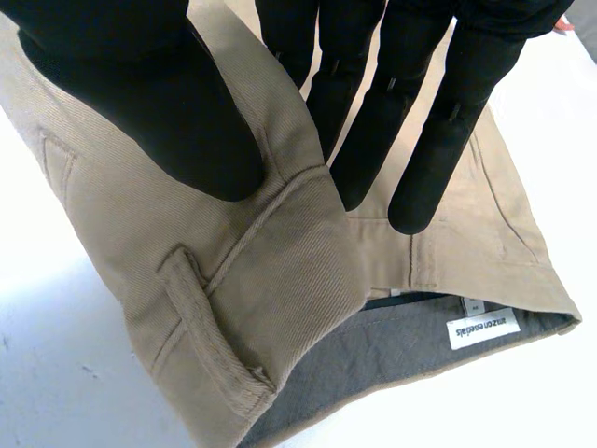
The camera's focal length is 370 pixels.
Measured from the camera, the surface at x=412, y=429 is 23.4 cm away.
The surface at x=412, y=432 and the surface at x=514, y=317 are 11.9 cm apart.
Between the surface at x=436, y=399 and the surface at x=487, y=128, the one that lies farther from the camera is the surface at x=487, y=128.
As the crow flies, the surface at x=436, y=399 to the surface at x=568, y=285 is 18.1 cm.
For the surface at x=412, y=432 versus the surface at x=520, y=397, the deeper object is the surface at x=520, y=397.
